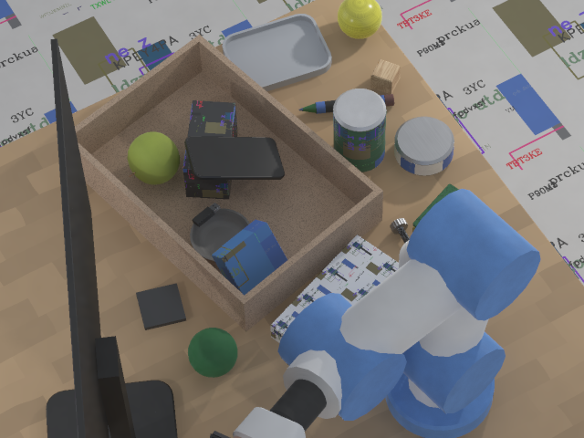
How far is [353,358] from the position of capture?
2413 mm

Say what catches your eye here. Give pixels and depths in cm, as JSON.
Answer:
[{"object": "box", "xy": [249, 256], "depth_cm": 268.5}, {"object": "USB stick", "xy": [205, 214], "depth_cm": 275.2}]

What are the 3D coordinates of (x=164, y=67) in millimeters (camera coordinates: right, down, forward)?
(-183, -217, 2844)

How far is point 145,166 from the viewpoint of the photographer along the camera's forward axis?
2764mm

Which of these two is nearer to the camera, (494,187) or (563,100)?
(494,187)

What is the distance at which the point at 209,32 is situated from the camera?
3.75 m

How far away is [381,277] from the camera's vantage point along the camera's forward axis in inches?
105.94

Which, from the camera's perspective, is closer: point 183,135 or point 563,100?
point 183,135

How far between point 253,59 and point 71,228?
2.651 ft

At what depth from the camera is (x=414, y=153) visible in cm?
279.9

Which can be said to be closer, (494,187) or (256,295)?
(256,295)

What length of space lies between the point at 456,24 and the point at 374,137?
104.1 cm

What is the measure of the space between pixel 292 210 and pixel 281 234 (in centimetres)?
4.4

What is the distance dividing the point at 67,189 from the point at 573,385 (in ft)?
2.62

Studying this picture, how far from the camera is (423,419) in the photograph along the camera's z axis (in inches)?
101.27

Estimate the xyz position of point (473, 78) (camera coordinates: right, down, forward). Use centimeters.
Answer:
(33.7, -26.2, 367.8)

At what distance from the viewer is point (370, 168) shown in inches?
110.93

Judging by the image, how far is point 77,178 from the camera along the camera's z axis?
2.40 m
